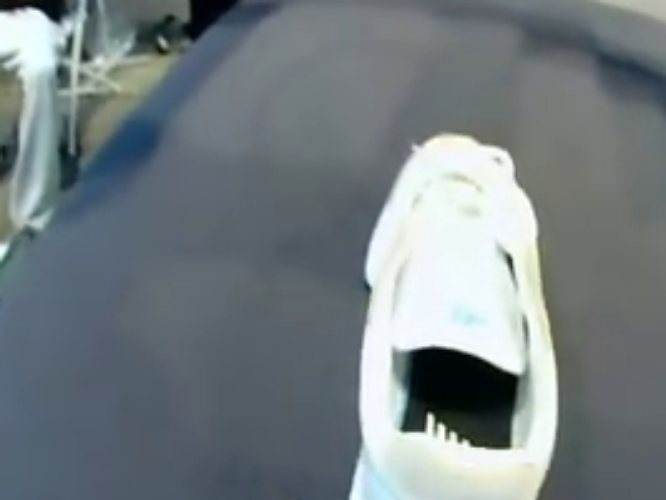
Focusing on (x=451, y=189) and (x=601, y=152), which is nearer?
(x=451, y=189)

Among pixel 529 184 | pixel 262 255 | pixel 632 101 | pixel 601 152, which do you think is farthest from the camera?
pixel 632 101

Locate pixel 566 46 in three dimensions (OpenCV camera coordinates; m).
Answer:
(0.289, -0.283, 0.622)

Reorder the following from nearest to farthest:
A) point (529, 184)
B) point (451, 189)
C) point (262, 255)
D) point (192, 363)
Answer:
1. point (451, 189)
2. point (192, 363)
3. point (262, 255)
4. point (529, 184)

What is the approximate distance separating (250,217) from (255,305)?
0.084m

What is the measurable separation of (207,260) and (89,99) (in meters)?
2.069

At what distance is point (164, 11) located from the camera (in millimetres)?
2209

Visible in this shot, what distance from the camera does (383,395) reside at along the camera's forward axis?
0.204 m

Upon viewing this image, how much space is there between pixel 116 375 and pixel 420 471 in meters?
0.232

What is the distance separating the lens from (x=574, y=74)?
1.858 ft

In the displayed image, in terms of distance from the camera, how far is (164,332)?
13.35 inches

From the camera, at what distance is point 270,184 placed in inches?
16.98

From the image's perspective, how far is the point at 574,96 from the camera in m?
0.526

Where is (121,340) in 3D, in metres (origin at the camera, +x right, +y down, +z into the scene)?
(-0.147, 0.054, 0.337)

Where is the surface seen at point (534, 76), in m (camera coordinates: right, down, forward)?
(0.217, -0.206, 0.555)

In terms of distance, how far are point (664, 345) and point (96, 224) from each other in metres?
0.449

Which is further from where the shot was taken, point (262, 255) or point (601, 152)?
point (601, 152)

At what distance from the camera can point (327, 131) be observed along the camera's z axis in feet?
1.568

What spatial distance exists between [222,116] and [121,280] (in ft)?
0.662

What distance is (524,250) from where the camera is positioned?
24.9 cm

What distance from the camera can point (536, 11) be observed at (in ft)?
2.309

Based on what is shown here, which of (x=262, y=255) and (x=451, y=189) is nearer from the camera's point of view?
(x=451, y=189)

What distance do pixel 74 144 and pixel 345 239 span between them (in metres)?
1.795
